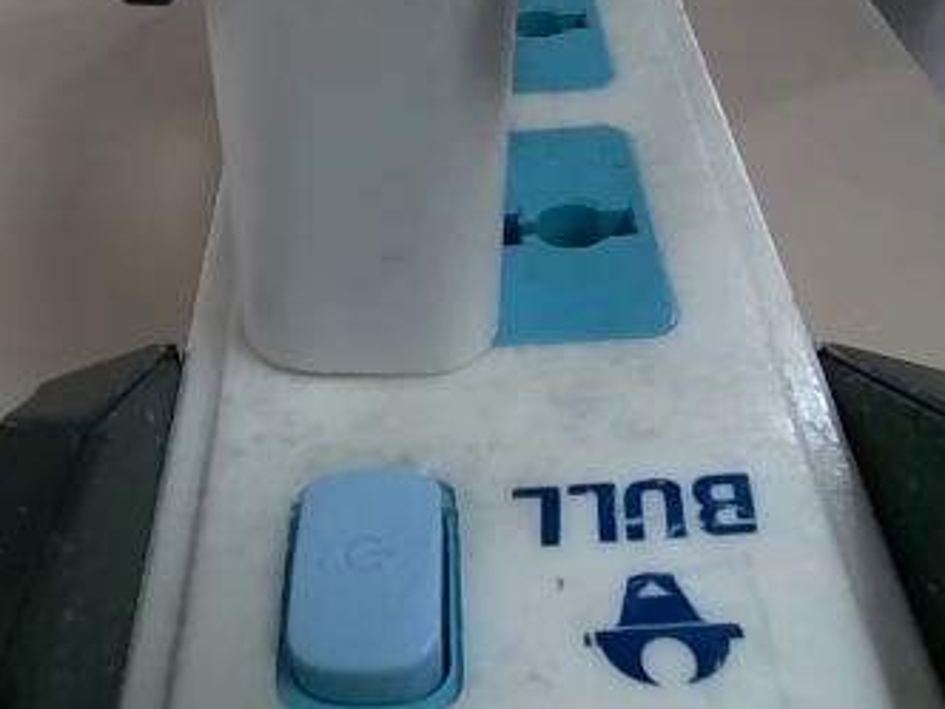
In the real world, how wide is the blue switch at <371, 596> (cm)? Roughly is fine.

1cm

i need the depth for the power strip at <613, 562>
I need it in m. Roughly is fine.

0.08m

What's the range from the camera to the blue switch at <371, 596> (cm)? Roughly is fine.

8cm

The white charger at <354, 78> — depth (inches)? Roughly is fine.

3in

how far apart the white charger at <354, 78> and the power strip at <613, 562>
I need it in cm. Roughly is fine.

4cm

